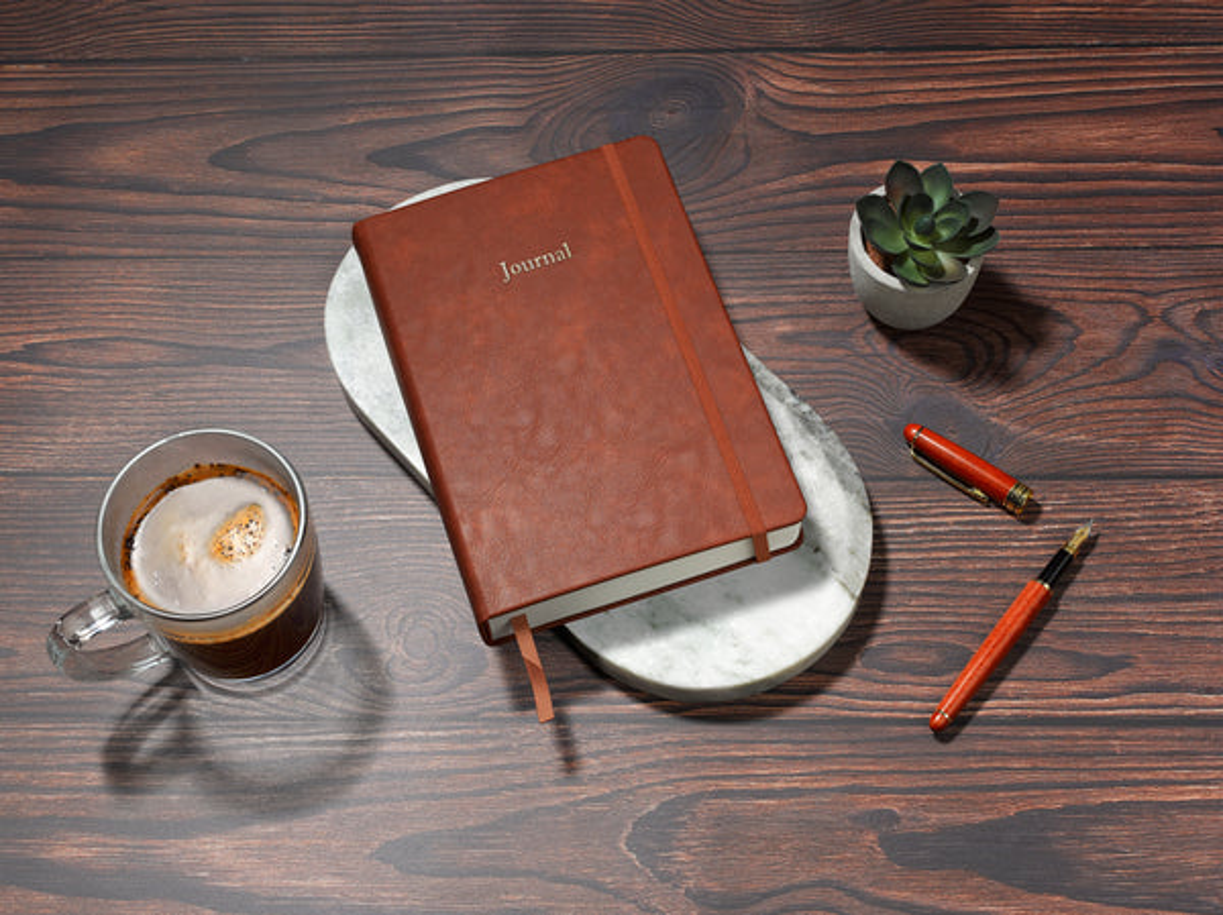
teleop here, will the journal cover fit between the pads at 200 mm open? Yes
I'd like to know the width of the concrete planter pot at <899, 292>. A rough figure will do. Just about 66 mm.
How wide does the orange fountain pen at <1007, 632> measure? A rough figure will do. Somewhere near 12 mm.
what length is the brown elastic strap at <689, 359>
A rough figure will do. That's around 191 mm.
If you measured the orange fountain pen at <1007, 632> with a tape, what would you get along its longest side? A rough figure will do. My estimate is 121 mm.
How far into the scene is the glass coffee mug, counting from the camera? A rough figure will do. 751 mm from the camera.
